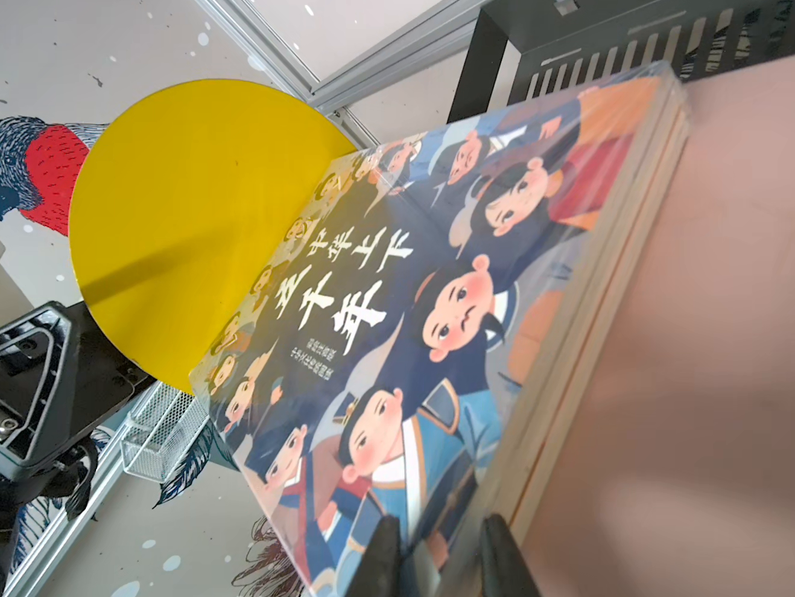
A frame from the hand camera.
For alignment with the book, would you move the gripper left or right?
Answer:
left
How far must the jaws travel forward to reach the level of the book in centimeters? No need to be exact.
Answer:
4
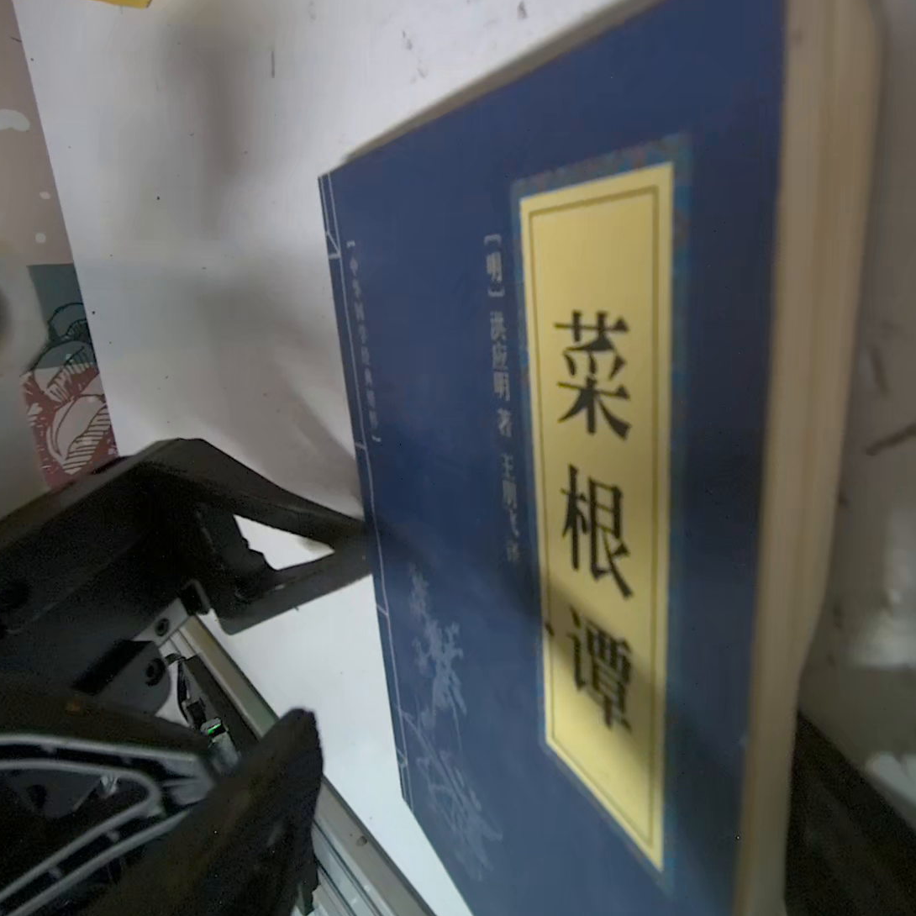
How far must the jaws travel forward to reach the level of the book in centimeters? No need to be exact.
Answer:
2
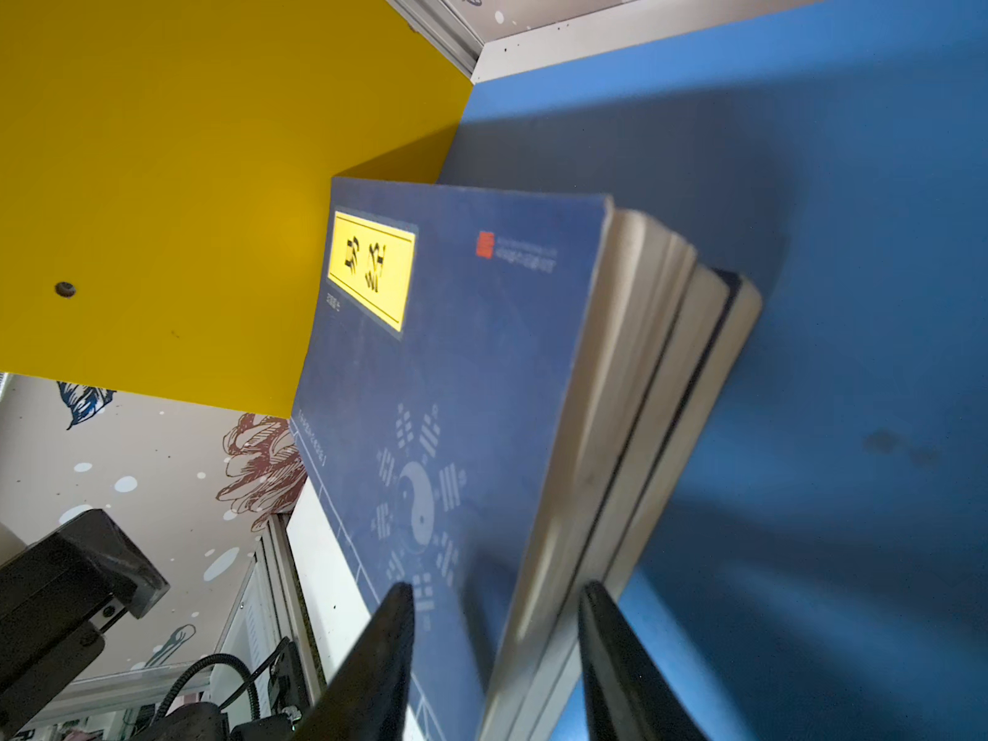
How far must the jaws travel forward to reach the level of the navy book in centimeters? No need to be exact.
Answer:
4
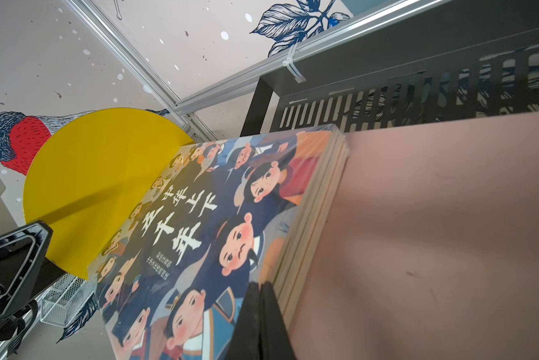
How far must the jaws travel forward to reach the level of the book in centimeters? No need to be exact.
Answer:
5
